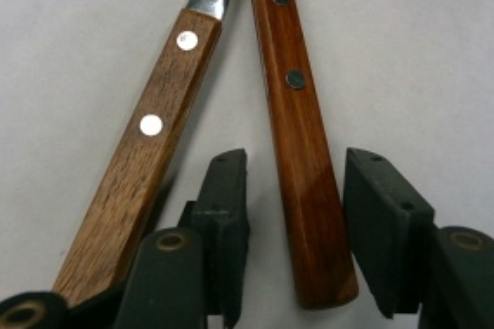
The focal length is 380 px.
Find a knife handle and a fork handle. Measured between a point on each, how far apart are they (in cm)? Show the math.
Knife handle: pixel (300, 161), depth: about 10.1 cm
Fork handle: pixel (136, 172), depth: about 10.2 cm
Difference in the image plane: about 4.4 cm
Depth difference = 10.2 - 10.1 = 0.1 cm
Distance = sqrt(difference in the image plane^2 + depth difference^2) = sqrt(4.4^2 + 0.1^2) = 4.4 cm
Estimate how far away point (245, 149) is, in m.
0.11
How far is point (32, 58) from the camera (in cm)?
12.0
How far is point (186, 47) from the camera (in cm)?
10.8
